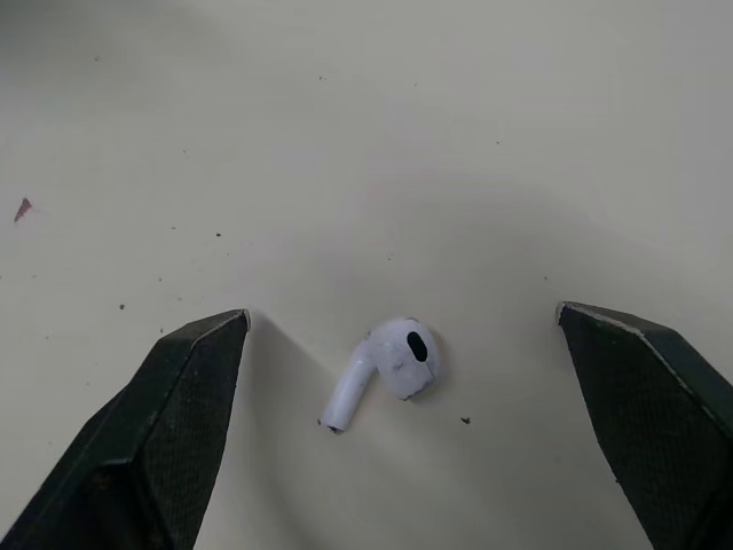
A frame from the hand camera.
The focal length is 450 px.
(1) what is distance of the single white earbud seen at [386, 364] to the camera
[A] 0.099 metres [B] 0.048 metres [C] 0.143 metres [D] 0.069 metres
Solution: A
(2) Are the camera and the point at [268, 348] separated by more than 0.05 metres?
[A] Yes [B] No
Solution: A
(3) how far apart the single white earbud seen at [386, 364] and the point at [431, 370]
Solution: 0.010 metres
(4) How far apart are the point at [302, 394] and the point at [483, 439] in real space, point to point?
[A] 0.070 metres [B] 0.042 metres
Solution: B
